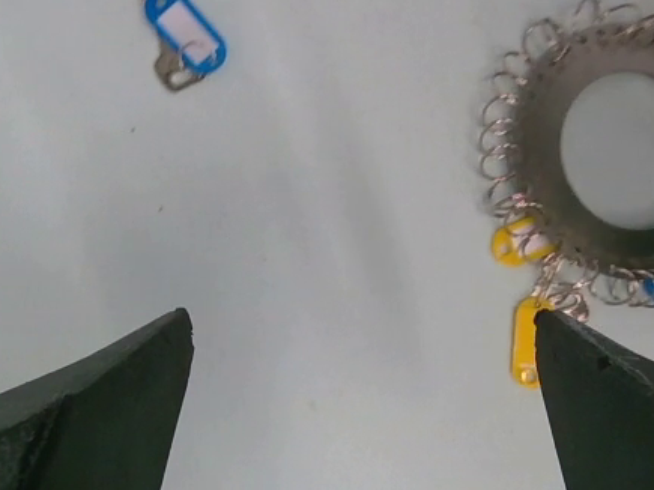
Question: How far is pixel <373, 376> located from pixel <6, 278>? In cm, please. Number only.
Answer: 19.0

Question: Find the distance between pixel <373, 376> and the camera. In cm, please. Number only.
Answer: 30.7

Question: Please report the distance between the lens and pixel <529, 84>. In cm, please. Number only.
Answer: 31.6

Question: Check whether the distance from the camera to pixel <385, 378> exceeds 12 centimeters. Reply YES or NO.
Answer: YES.

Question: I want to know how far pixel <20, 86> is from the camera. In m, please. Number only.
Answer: 0.304

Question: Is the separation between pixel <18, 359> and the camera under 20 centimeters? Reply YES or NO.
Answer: NO.

